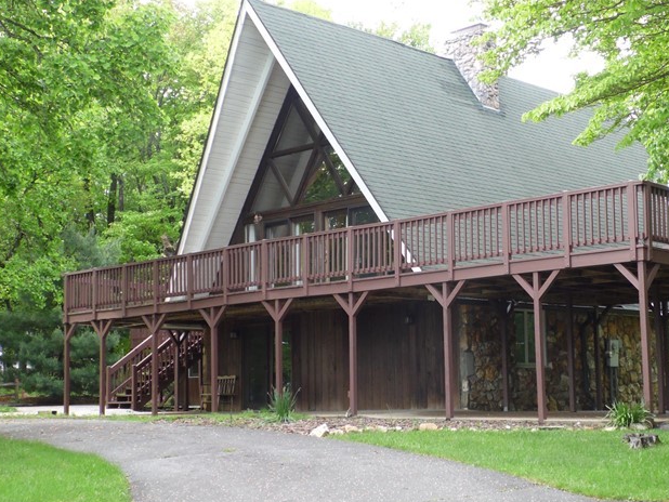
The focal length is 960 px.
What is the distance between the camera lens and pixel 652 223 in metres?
14.1

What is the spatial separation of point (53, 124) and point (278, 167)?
6580 mm

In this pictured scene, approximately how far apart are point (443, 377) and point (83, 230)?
23.5 metres

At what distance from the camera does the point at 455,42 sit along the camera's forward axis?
27154mm

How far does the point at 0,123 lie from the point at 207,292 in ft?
17.8

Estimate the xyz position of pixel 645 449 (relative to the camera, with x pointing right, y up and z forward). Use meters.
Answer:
(3.87, -2.47, 11.69)

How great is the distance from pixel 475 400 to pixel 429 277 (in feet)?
12.6

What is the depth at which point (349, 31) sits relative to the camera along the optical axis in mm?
23726

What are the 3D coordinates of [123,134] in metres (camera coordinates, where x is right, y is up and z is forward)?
(-3.94, 2.18, 18.45)

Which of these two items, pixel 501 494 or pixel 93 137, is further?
pixel 93 137

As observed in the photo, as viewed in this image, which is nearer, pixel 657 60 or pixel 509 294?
pixel 657 60

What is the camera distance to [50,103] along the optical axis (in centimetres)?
1672

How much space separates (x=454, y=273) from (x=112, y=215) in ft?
94.5

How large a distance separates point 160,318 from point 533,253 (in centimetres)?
961

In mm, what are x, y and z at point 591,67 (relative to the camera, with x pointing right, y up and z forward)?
(3898, 2784, 14405)

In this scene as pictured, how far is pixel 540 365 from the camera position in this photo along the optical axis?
50.0 feet

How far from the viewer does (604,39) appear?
1183 cm

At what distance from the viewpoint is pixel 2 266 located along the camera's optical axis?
3354 centimetres

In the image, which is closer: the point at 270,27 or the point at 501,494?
the point at 501,494

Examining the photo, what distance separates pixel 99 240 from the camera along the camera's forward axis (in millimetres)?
35138

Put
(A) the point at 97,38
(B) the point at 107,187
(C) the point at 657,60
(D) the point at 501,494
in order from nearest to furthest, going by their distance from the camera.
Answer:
(D) the point at 501,494
(C) the point at 657,60
(A) the point at 97,38
(B) the point at 107,187

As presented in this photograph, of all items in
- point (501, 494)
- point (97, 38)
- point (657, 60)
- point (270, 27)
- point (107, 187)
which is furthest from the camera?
point (107, 187)

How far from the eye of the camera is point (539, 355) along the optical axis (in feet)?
50.7
